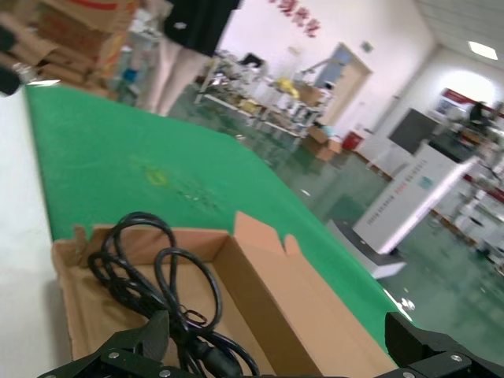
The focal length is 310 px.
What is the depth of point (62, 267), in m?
0.265
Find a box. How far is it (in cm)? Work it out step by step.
Pixel: (324, 147)
Edges: (307, 135), (334, 154)
Span in pixels = sqrt((334 - 307)**2 + (154 - 135)**2) = 33 px
Real span ~ 59.6 cm
Distance from the camera = focal length * real span / span in pixels = 310 * 59.6 / 33 = 559.9 cm
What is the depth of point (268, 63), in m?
5.355
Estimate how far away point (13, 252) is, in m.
0.292
